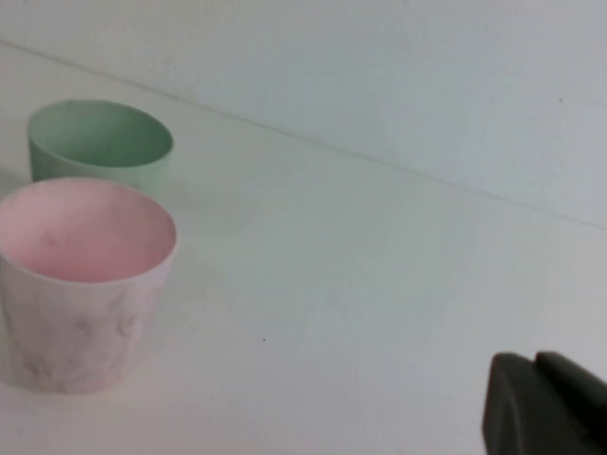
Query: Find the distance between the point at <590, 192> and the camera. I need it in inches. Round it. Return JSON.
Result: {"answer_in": 23}
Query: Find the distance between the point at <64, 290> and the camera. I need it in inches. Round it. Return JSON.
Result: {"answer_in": 9}
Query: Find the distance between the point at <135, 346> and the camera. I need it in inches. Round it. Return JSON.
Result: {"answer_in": 11}
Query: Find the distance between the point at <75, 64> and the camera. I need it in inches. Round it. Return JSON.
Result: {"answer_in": 23}
